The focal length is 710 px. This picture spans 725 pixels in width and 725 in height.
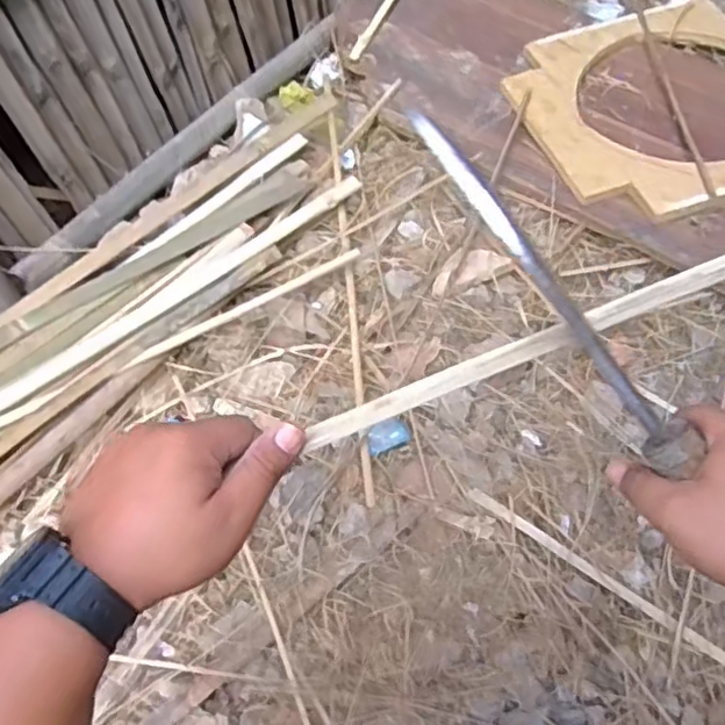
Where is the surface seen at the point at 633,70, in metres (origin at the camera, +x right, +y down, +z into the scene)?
(0.447, -0.468, 1.198)

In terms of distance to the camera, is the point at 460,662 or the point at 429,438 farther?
the point at 429,438

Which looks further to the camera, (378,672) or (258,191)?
(258,191)

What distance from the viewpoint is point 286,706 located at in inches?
28.90

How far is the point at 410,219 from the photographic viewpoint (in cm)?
111.9

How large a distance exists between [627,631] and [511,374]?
383 millimetres

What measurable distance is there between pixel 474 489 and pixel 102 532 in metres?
0.592

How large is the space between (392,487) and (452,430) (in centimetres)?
11.0

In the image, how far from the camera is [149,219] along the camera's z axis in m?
1.131

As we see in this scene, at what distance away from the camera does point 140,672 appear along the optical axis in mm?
769

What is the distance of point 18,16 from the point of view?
3.251 ft

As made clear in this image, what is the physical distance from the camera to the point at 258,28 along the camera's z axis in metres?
1.311

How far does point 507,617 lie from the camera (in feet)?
2.507

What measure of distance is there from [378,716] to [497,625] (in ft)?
0.547

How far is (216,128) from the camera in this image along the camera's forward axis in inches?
49.11

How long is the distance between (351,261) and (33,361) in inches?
17.84

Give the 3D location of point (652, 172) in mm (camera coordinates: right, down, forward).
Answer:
(425, -271, 1046)

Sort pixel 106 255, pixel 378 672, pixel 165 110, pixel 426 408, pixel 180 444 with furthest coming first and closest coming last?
pixel 165 110 > pixel 106 255 > pixel 426 408 > pixel 378 672 > pixel 180 444

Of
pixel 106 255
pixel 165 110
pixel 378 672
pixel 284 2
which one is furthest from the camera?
pixel 284 2

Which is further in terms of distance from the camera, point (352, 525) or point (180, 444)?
point (352, 525)

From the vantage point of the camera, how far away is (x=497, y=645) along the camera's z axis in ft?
2.472

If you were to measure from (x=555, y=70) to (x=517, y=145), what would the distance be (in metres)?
0.190

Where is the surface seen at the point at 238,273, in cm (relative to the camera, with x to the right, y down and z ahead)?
(-16.9, -11.8, 103.8)
